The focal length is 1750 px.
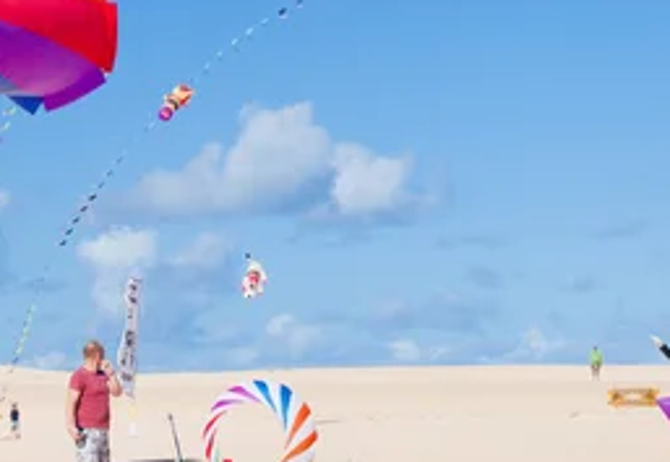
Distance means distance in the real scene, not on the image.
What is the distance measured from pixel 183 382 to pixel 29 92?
55304 millimetres

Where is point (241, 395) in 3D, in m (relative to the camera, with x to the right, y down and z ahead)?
(-1.27, 2.23, 24.12)

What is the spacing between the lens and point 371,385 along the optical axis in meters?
69.5

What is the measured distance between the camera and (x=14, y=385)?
7041cm

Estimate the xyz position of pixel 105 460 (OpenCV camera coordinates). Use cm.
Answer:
(-255, 256, 1988)

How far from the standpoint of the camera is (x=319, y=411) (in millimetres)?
50223

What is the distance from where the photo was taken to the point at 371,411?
49.9 meters

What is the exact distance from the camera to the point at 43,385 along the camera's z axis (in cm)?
7181

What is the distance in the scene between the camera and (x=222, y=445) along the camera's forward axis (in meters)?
35.9

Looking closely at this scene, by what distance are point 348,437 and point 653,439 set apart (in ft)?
21.7

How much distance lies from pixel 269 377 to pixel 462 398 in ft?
73.9

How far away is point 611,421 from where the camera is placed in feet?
135

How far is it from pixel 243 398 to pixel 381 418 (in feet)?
68.3

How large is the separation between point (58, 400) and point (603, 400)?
18157 millimetres

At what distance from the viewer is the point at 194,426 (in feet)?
140

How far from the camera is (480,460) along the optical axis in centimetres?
3143

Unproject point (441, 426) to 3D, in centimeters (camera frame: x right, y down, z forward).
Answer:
(248, 452, 4071)

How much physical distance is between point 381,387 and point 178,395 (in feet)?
27.9
